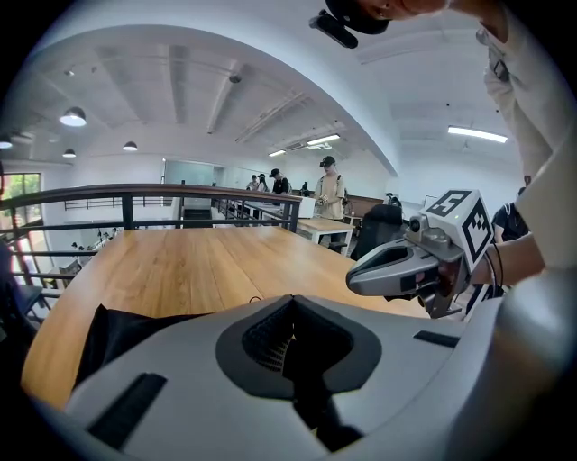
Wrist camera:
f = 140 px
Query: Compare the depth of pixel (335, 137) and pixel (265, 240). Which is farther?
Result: Pixel (335, 137).
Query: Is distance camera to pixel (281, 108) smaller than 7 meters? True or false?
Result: True.
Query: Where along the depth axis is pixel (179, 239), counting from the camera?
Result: 0.50 meters.
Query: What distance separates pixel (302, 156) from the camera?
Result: 5.51 meters.
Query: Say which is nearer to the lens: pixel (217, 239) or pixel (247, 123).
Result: Pixel (217, 239).
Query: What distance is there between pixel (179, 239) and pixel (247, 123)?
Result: 5.19 meters.
